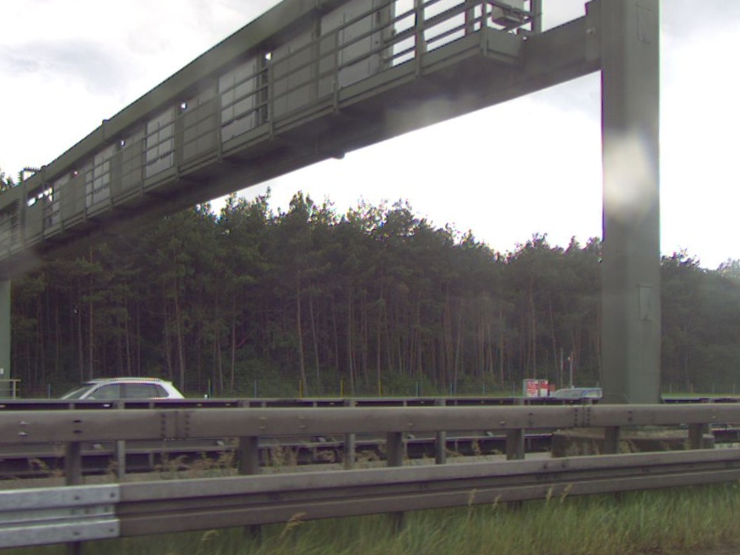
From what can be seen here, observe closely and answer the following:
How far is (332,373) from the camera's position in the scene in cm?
6673

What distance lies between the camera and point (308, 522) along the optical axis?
6130 mm

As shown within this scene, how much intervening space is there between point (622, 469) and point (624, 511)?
53cm

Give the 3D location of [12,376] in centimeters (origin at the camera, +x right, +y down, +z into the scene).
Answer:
(-1389, 361, 3071)

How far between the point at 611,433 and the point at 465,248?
59.5 metres

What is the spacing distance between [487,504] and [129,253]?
47.5m

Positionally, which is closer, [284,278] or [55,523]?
[55,523]

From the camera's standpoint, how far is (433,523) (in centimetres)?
622

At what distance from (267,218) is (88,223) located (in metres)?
43.4

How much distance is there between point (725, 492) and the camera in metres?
8.35

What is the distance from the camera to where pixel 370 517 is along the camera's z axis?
6145mm

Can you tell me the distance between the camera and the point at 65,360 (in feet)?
199

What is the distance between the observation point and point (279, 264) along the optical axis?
2241 inches

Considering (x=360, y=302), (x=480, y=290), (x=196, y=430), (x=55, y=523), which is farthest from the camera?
(x=480, y=290)

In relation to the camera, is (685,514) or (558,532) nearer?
(558,532)

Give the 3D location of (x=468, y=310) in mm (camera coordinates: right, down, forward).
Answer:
(7323, 2547, 67752)

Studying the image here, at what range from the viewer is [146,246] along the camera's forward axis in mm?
54025

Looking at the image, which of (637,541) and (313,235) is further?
(313,235)

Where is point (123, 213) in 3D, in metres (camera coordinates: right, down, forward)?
(-6.51, -1.69, 21.64)

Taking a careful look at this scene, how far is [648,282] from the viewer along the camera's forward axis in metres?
10.6

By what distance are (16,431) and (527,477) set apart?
413 centimetres

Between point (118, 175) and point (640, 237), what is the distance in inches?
512

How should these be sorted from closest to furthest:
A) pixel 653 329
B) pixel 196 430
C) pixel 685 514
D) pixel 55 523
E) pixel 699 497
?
pixel 55 523 → pixel 196 430 → pixel 685 514 → pixel 699 497 → pixel 653 329
